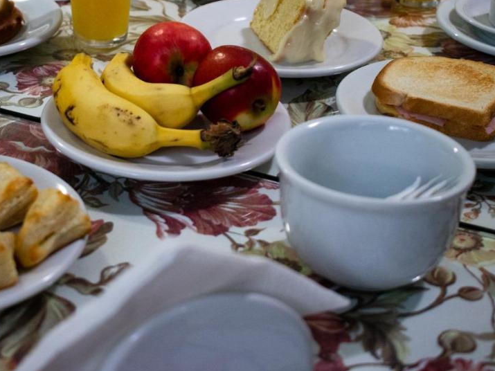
### I'd like the distance from the camera to the folded napkin at column 163, row 293.
A: 1158 mm
B: 1820 mm
C: 736 mm
C

### What is the distance between the camera and the point at column 218, row 23?
A: 7348 mm
B: 2306 mm
C: 1292 mm
D: 4117 mm
C

### am i right that the point at column 351, row 152 is further from camera than the point at column 68, row 37
A: No
B: Yes
A

### Compute the norm of the vector from the point at column 68, row 37 to the point at column 351, row 152.
A: 1658 mm
B: 478 mm
C: 890 mm
B

### Let me know the depth of the bunch of bananas.
A: 628 mm
B: 1532 mm
C: 981 mm
D: 2393 mm
C

### What is the depth value of the plate of fruit at column 168, row 109?
A: 504 mm
B: 1003 mm
B

### Camera distance of the point at column 174, row 140?
A: 1981 mm
B: 972 mm
B

